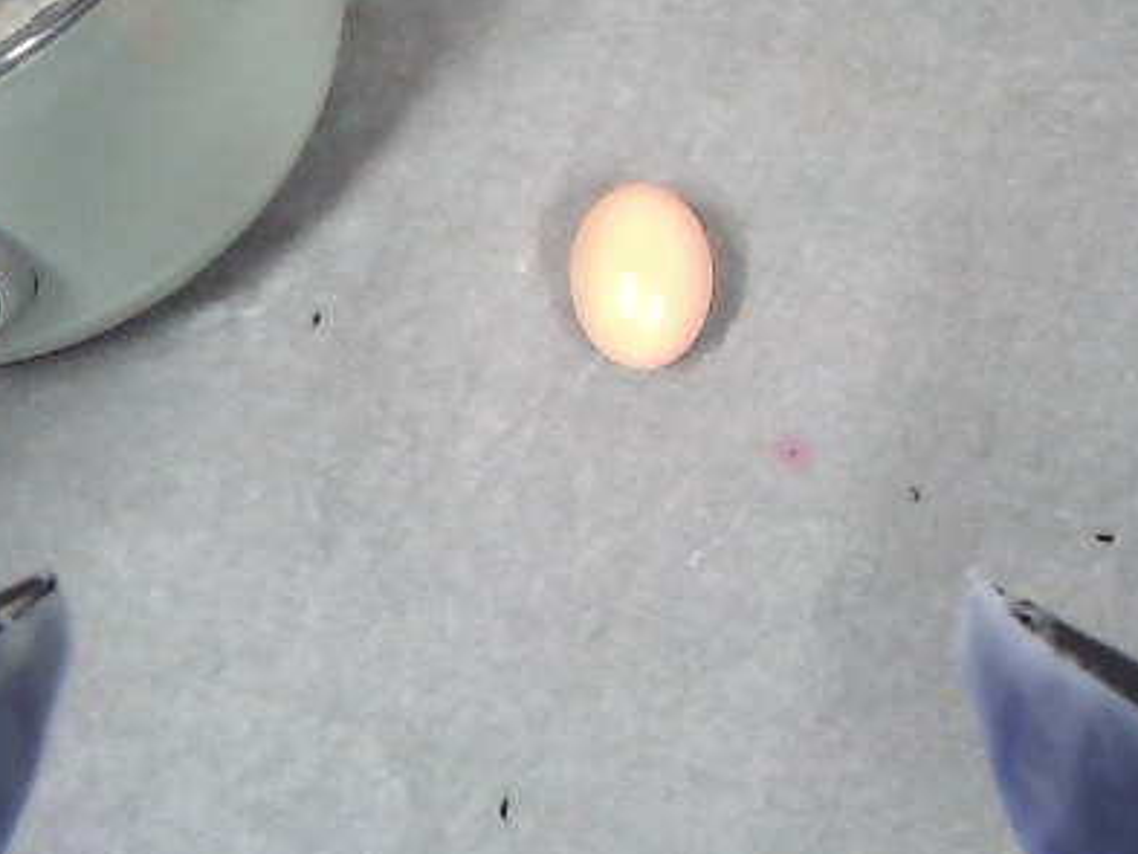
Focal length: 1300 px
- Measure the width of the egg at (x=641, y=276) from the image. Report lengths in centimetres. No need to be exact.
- 4cm wide.
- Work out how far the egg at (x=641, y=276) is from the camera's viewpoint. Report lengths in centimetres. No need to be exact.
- Estimated at 38cm.
